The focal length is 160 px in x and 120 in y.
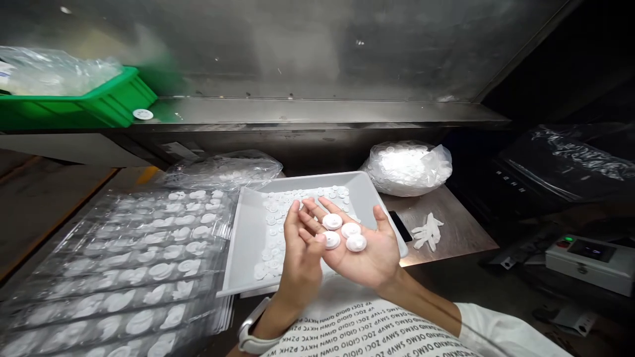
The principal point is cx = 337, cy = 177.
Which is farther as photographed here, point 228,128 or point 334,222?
point 228,128

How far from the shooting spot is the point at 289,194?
25.28 inches

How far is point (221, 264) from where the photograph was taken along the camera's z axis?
40.3 centimetres

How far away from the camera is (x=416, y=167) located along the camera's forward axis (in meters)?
0.499

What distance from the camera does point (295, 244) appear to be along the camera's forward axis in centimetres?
18.3

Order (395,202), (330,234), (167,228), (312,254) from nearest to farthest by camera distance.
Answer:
(312,254)
(330,234)
(167,228)
(395,202)

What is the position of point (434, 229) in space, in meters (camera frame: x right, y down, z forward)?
(0.363, 0.257, 0.596)

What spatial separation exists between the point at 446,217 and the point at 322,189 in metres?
0.534

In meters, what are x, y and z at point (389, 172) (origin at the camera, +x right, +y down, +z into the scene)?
(0.148, -0.021, 0.454)

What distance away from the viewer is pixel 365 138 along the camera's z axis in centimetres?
65.6

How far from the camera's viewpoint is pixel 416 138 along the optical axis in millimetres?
692

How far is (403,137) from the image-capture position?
685 millimetres

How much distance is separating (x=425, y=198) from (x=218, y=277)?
77.6 cm

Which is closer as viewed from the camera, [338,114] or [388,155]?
[338,114]

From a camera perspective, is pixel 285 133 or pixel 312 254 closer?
pixel 312 254

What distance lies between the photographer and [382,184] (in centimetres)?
61.7

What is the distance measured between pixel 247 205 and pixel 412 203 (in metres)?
0.640

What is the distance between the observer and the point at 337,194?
2.160 ft

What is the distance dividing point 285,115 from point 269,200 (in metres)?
0.397

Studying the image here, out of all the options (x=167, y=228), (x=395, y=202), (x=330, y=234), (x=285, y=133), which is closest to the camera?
(x=330, y=234)

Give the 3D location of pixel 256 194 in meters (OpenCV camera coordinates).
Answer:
(-0.301, 0.081, 0.591)

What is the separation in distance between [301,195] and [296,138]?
0.297 meters

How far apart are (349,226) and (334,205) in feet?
0.143
